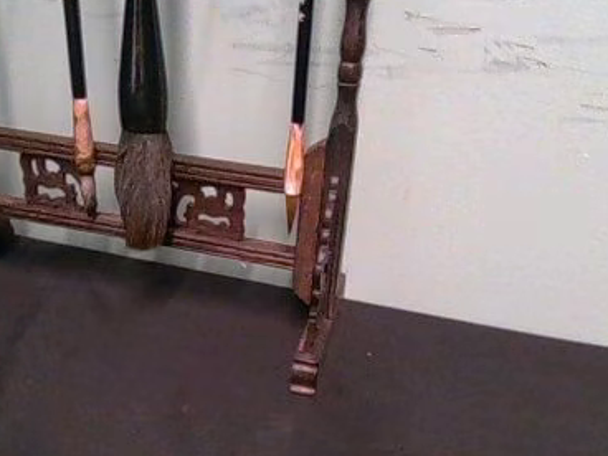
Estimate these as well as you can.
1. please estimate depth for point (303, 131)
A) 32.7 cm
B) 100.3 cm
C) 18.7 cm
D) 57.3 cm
A
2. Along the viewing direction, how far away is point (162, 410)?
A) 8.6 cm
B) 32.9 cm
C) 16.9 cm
B
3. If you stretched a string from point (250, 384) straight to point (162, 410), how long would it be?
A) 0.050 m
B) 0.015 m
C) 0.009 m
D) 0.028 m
A
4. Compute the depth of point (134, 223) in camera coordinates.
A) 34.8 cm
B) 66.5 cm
A
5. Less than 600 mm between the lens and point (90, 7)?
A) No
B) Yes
B
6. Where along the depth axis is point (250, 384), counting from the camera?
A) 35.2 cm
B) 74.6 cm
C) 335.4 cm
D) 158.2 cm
A
